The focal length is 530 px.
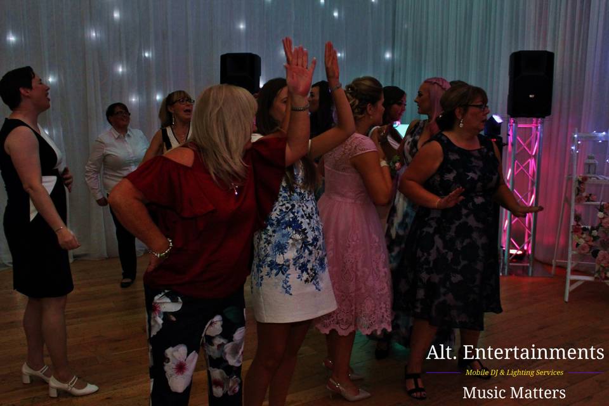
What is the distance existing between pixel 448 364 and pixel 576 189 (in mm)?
2074

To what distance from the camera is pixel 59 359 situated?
95.7 inches

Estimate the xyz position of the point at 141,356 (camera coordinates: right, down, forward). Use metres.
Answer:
(-0.90, 0.84, 2.93)

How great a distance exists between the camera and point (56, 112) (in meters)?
4.94

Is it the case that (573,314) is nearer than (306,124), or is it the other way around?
(306,124)

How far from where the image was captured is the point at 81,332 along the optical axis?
129 inches

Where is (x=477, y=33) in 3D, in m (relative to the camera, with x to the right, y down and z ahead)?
(1.89, -1.84, 5.80)

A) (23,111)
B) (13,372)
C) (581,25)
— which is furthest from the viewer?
(581,25)

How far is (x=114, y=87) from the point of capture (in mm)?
5203

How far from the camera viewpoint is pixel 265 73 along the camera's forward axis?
6.09 meters

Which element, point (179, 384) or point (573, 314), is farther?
point (573, 314)

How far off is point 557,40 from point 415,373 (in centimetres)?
384

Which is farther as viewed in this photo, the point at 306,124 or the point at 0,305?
the point at 0,305

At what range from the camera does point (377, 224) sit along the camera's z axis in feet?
8.04

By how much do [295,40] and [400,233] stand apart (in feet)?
13.2

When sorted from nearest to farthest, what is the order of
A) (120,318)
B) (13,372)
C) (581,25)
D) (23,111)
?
(23,111) → (13,372) → (120,318) → (581,25)

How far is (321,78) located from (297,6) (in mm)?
890

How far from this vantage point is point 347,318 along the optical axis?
2.39m

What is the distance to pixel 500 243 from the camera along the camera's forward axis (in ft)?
16.5

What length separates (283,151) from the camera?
1.62 m

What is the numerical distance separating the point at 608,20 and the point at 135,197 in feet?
15.4

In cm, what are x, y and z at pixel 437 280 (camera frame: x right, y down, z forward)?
(60, 35, 241)

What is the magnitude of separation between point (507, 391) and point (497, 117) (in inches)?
107
